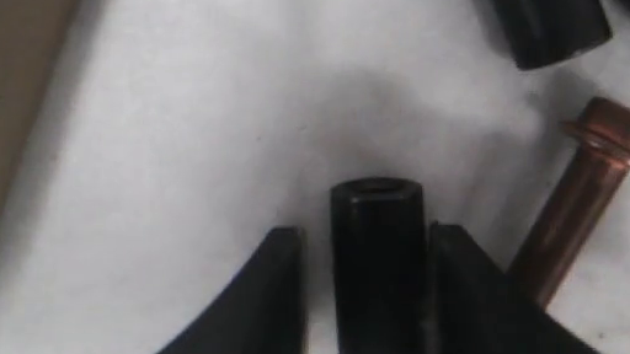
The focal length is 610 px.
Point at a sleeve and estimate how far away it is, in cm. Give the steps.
Location: (377, 300)
Edges: (334, 282), (426, 277)
Span in the image = sqrt((426 - 334)^2 + (282 - 277)^2) = 92 px
True span: about 1.7 cm
Depth = focal length * true span / span in the image = 610 * 1.7 / 92 = 11.3 cm
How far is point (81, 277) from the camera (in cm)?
12.3
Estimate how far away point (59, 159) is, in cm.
12.1
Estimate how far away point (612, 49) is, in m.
0.130
